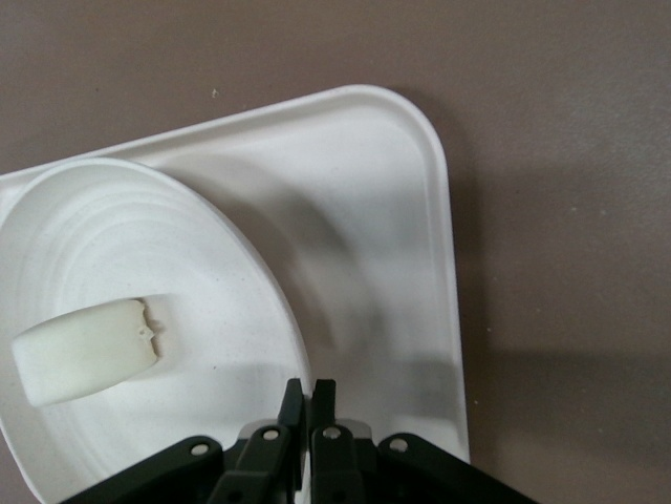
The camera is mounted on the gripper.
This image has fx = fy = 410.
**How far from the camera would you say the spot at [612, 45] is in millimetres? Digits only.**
124

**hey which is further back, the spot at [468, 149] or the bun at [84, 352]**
bun at [84, 352]

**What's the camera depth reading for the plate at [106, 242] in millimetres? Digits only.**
186

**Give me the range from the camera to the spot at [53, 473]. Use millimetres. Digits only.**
203

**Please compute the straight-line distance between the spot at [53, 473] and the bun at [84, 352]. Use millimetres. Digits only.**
83

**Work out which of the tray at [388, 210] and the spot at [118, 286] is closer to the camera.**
tray at [388, 210]

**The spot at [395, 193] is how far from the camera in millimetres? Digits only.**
152

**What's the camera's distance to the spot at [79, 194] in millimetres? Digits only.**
175

